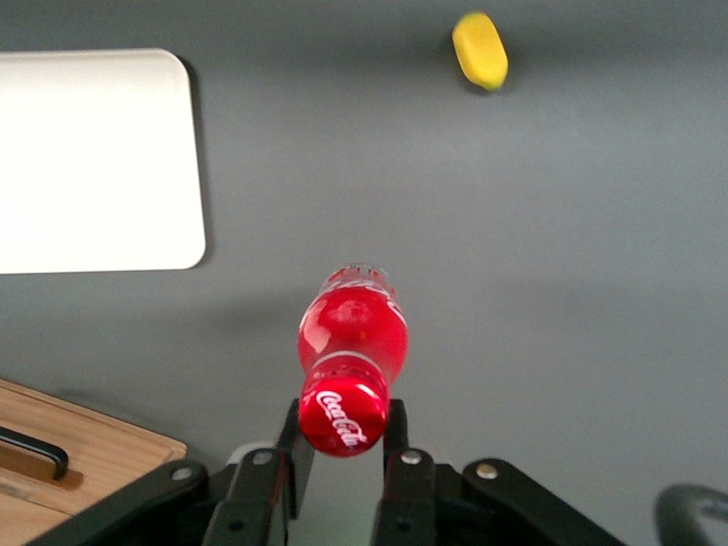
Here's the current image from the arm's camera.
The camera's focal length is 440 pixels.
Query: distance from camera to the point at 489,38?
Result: 49.0 cm
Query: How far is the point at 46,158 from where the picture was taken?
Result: 55.1 cm
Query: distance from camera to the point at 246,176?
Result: 55.6 cm
